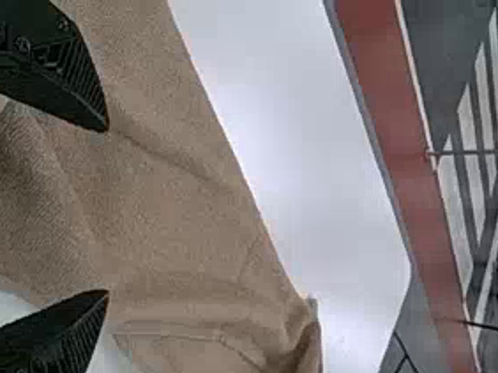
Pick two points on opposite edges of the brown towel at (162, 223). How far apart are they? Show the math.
Physical size ≈ 20.7 cm
Endpoints: (20, 292), (245, 184)
Size in pixels = √((245 - 20)² + (292 - 184)²) = 250 px
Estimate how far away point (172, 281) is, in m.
0.320
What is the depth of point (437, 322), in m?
3.932
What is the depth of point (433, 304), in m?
3.788
